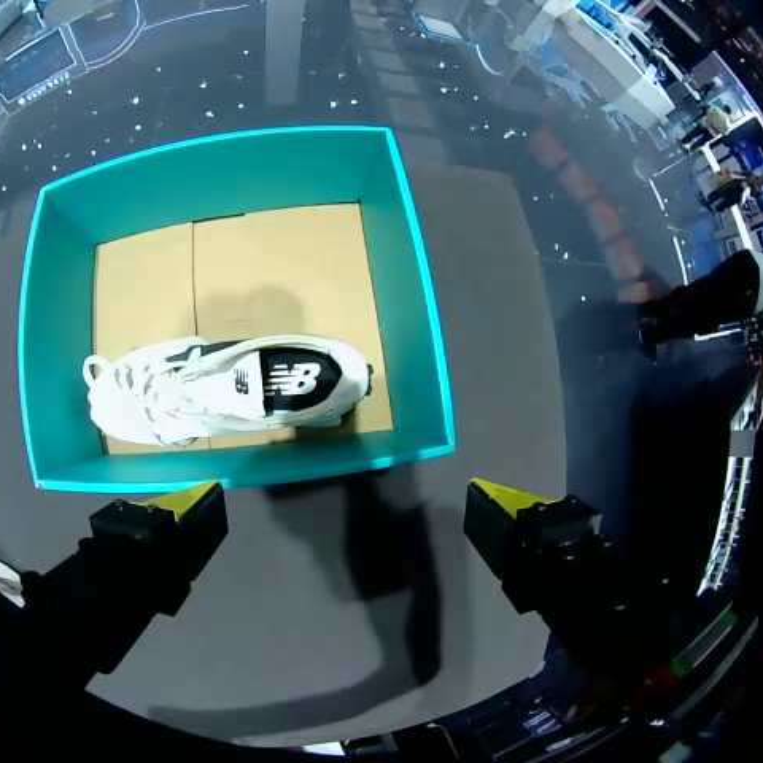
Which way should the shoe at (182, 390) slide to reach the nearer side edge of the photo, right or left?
left

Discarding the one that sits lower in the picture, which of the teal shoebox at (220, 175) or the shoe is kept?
the teal shoebox

